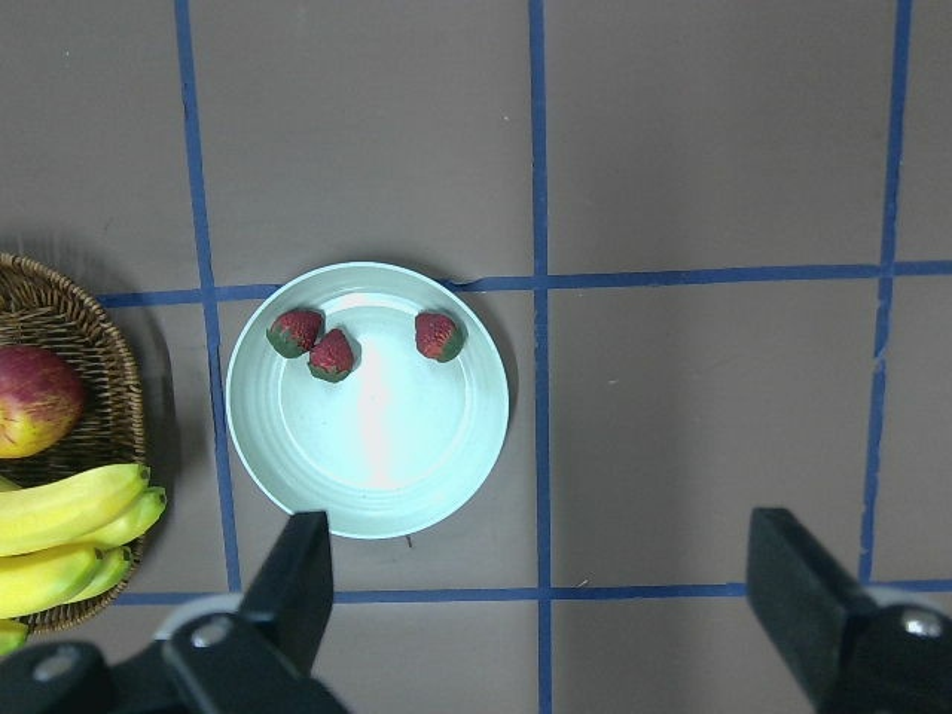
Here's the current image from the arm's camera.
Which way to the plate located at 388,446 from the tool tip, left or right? Left.
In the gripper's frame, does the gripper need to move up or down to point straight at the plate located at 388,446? Down.
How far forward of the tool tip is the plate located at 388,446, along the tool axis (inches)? Approximately 13.3 inches.
